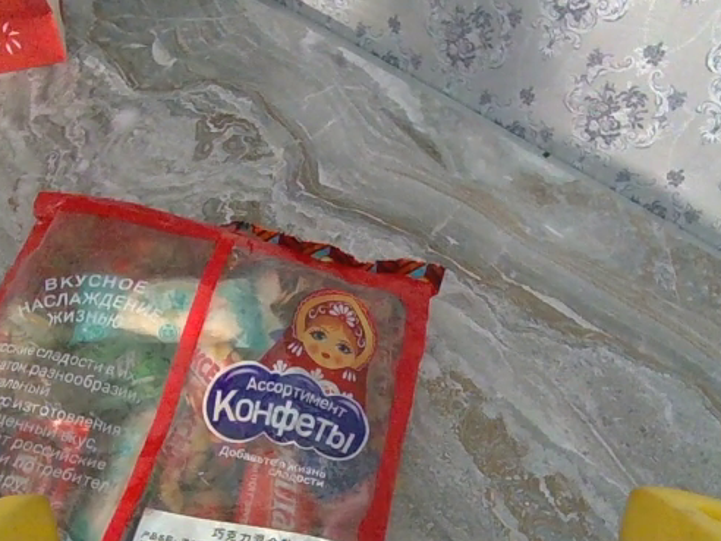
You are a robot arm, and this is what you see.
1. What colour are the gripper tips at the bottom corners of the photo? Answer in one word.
Yellow
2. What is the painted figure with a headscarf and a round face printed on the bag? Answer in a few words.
A Russian nesting doll
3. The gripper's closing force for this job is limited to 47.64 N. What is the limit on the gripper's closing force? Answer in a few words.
47.64 N
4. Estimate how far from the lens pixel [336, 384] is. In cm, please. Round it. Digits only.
24
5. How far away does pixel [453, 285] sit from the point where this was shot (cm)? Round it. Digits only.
34
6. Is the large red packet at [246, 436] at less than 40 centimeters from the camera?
yes
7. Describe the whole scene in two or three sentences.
A clear plastic bag of wrapped sweets with red edging and Russian writing lies on a grey, marble-patterned surface. Part of a red object shows in the top left corner, and a pale surface with a grey floral pattern fills the top right. Two gripper tips are visible at the bottom corners.
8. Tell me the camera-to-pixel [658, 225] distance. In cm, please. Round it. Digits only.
39
